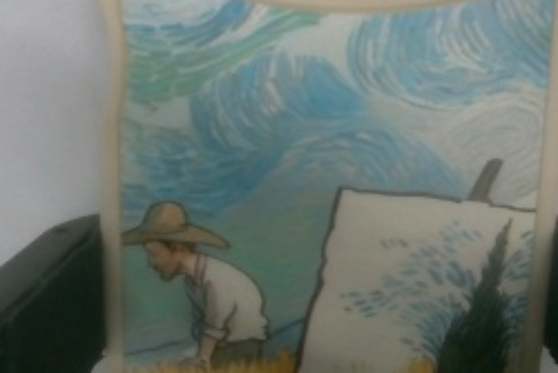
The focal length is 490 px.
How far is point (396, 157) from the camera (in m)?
0.076
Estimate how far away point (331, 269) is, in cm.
7.8
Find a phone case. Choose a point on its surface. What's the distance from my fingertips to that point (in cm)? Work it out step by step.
Where the fingertips would meet: pixel (317, 228), depth: about 11.2 cm
Phone case: pixel (333, 132), depth: about 7.6 cm
Ahead = object depth - fingertip depth = 7.6 - 11.2 = -3.6 cm
Right of the fingertips: about 0.0 cm
Down from the fingertips: about -1.7 cm
Distance = sqrt(ahead^2 + right^2 + down^2) = sqrt((-3.6)^2 + 0.0^2 + (-1.7)^2) = 4.0 cm
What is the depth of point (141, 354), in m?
0.082
